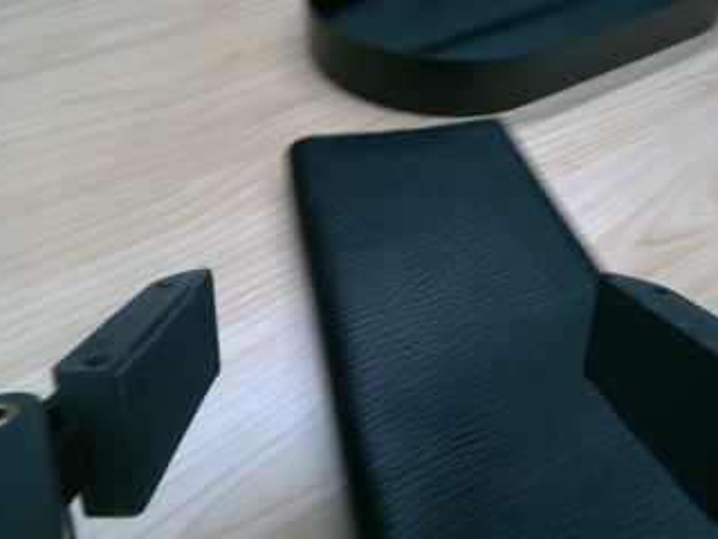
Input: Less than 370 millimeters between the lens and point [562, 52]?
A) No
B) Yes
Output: B
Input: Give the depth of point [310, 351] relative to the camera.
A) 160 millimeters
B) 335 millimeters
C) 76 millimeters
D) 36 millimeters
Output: A
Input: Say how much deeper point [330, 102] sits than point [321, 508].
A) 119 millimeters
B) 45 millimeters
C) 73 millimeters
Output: A
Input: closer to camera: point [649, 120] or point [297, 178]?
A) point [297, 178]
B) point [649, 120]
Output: A
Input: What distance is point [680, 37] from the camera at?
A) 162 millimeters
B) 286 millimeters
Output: B
